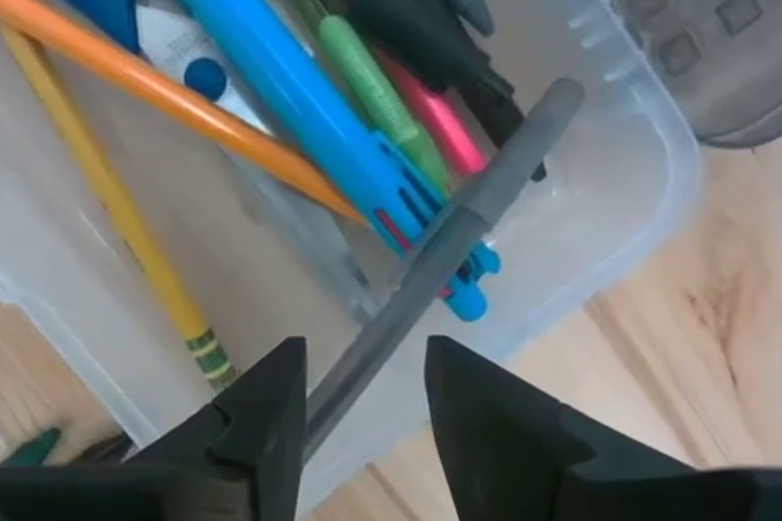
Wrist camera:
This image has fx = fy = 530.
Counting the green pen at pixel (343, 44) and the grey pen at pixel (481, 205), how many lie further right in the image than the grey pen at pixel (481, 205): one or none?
none
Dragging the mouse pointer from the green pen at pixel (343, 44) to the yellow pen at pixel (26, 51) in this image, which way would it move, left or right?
left
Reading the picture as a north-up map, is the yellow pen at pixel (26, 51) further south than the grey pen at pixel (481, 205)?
no
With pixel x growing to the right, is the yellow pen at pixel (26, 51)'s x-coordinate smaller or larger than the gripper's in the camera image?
smaller
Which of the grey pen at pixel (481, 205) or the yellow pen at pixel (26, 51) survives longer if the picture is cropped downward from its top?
the grey pen
